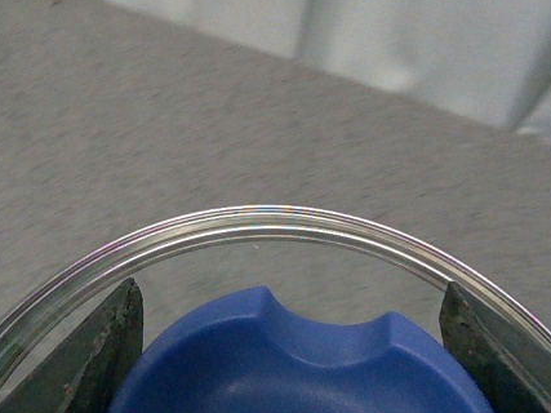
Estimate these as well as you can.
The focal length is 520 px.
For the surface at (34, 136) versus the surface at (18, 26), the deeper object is the surface at (18, 26).
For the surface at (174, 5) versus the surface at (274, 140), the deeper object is the surface at (174, 5).
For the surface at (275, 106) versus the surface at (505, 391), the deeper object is the surface at (275, 106).
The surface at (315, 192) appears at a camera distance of 34.0 centimetres.
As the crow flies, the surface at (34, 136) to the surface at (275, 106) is 17.9 centimetres.
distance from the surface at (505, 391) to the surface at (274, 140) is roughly 30.4 centimetres
